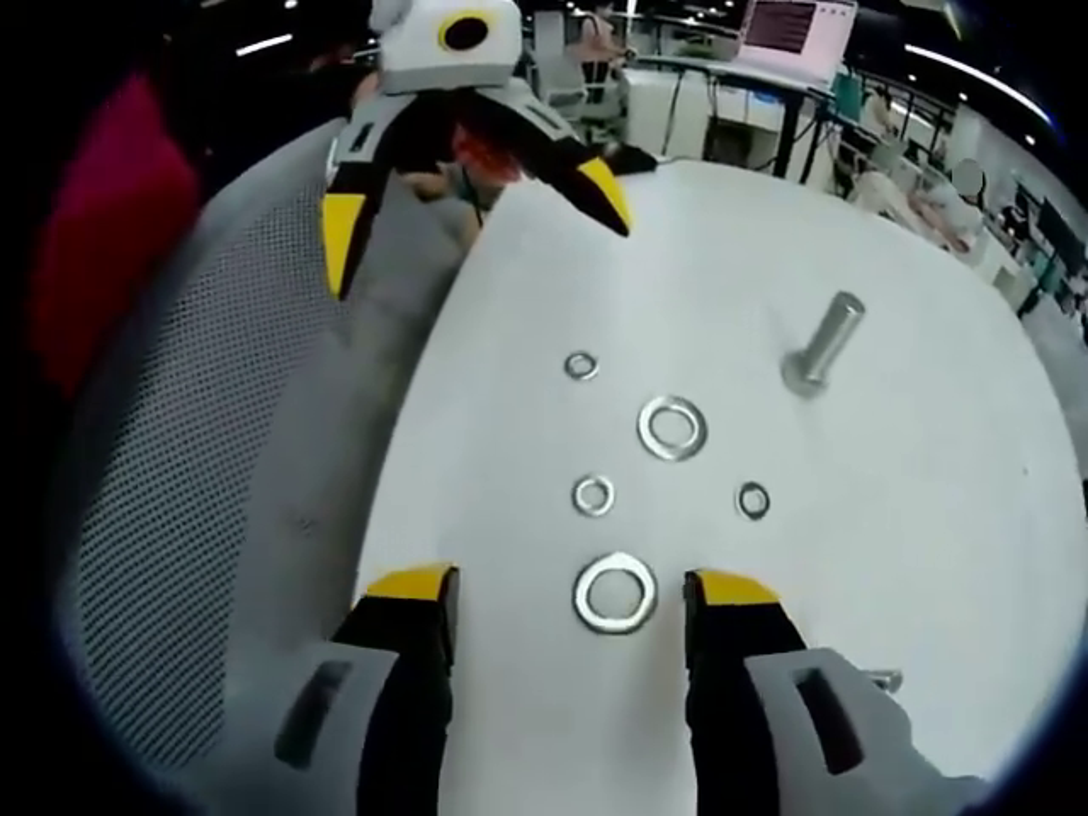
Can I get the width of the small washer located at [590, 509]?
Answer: Around 0.8 inches.
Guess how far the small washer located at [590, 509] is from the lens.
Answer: Around 6.2 inches.
